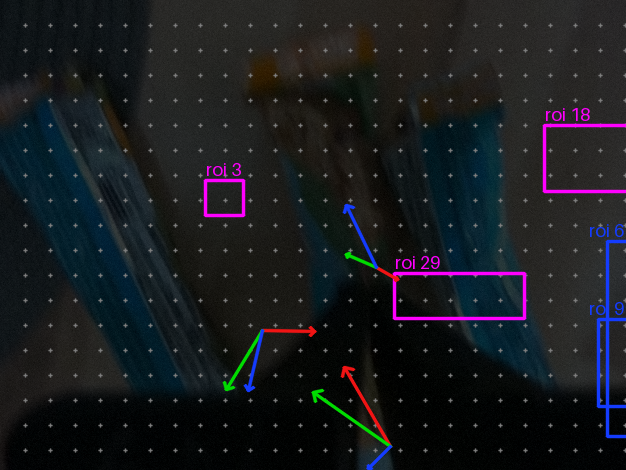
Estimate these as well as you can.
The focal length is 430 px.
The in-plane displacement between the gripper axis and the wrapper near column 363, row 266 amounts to 0.3 cm left and 0.8 cm up.
